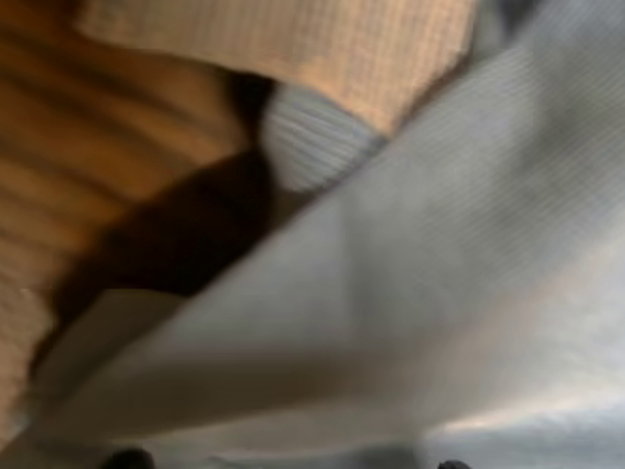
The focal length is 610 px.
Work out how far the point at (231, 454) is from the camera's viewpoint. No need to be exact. approximately 5 in
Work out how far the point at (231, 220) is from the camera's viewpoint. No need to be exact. approximately 4 in
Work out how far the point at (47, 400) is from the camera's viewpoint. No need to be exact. approximately 4 in
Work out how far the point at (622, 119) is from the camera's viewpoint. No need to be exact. approximately 4 in
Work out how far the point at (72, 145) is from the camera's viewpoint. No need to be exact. approximately 3 in
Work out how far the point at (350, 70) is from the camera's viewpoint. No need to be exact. approximately 4 in
